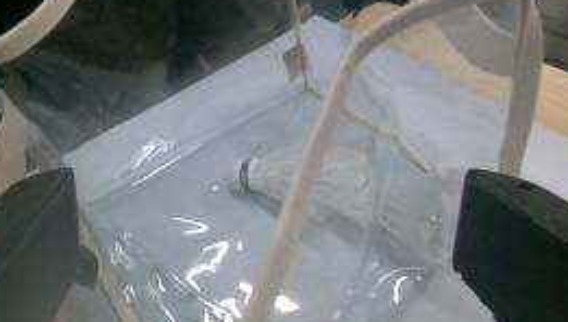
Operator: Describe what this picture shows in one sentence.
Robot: A white shuttlecock lies in a clear plastic bag with pale trim and handles, between two dark gripper fingers.
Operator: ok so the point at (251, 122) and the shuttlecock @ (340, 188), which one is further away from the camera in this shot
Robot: the point at (251, 122)
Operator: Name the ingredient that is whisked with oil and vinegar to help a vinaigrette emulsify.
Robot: Mustard
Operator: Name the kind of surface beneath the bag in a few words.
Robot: A flat, pale white surface
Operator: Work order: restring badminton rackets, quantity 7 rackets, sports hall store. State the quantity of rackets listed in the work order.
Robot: The work order lists 7 rackets.
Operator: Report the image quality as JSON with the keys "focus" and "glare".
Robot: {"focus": "slightly soft", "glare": "bright reflections on the clear plastic"}
